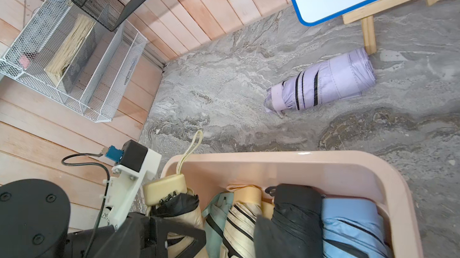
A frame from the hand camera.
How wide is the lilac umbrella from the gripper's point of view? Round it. 7 cm
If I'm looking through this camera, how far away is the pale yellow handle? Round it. 24 cm
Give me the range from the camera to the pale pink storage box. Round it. 16 cm
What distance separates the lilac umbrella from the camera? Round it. 35 cm
